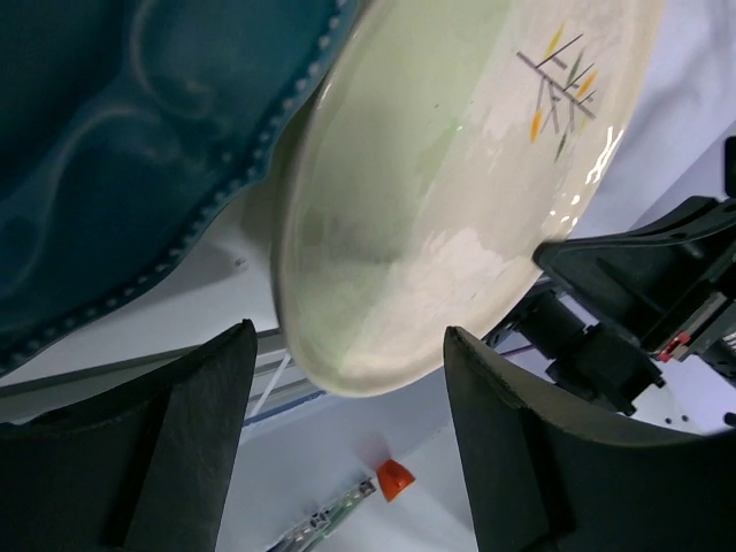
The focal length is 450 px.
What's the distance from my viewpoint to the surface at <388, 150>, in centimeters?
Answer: About 15.3 centimeters.
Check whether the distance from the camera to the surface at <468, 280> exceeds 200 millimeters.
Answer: Yes.
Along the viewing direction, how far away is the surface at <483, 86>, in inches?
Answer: About 6.5 inches.
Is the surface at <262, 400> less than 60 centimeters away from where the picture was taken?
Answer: Yes.
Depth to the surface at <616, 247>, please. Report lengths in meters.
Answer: About 0.261 meters.
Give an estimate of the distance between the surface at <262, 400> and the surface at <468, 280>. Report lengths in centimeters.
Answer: About 13.6 centimeters.
